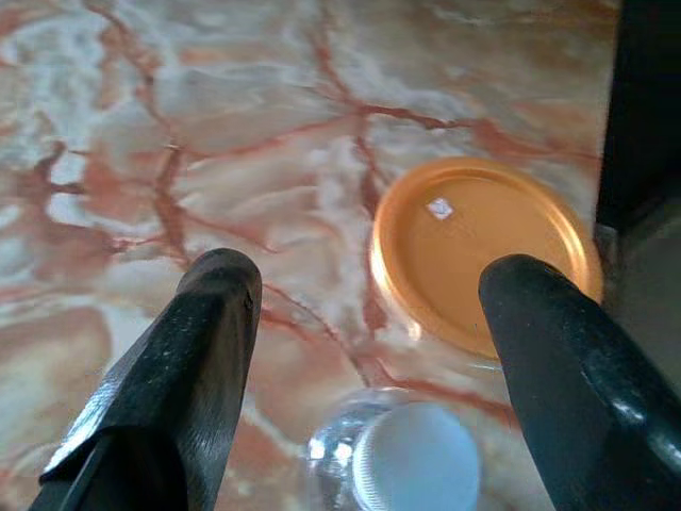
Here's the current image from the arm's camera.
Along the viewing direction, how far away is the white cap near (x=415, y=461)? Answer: It's about 10.5 cm away.
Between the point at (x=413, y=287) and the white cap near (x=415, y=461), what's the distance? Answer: Around 12.3 cm, point to point.
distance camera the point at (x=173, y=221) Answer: Roughly 28.6 cm from the viewpoint.
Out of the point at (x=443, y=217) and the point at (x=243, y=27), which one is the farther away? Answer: The point at (x=243, y=27).
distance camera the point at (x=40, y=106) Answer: Approximately 32.2 cm.
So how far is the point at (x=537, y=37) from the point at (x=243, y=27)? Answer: Best guess: 31.7 cm.
